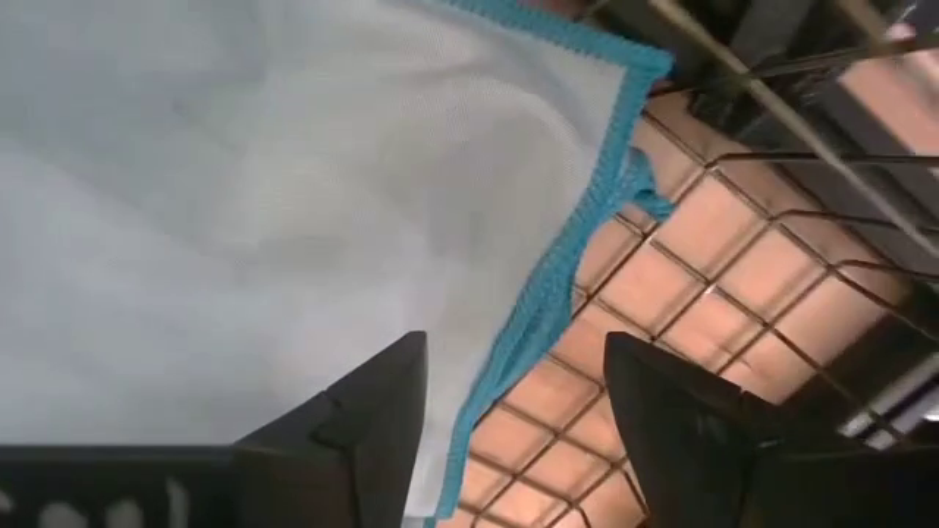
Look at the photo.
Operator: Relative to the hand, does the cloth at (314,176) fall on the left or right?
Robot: left
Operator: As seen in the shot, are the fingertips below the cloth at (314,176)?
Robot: yes
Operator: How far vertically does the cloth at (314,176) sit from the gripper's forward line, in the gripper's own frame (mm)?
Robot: 33 up
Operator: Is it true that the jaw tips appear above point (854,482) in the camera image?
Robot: yes
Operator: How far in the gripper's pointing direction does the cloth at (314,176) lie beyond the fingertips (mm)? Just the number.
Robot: 36
